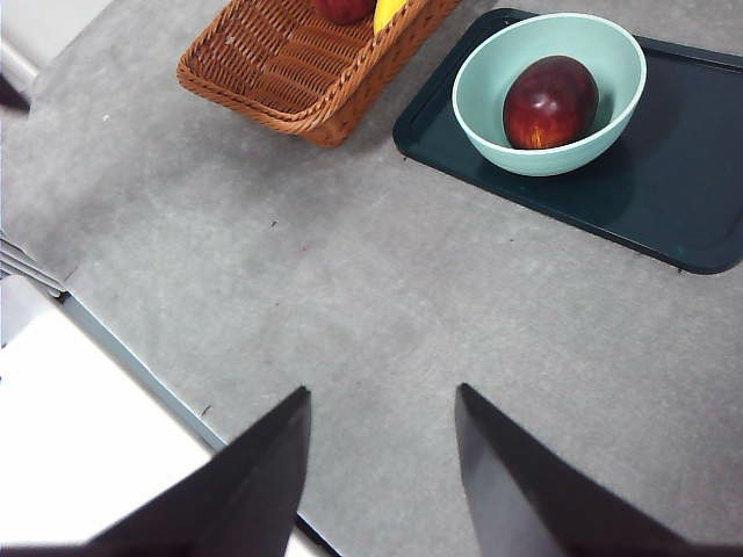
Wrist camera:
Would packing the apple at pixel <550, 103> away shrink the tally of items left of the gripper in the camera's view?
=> No.
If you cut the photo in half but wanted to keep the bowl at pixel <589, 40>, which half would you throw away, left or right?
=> Left.
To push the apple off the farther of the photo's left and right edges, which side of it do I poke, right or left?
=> Right.
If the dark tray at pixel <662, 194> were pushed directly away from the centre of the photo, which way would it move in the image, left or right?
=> Right.
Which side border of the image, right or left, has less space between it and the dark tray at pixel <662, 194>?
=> Right.
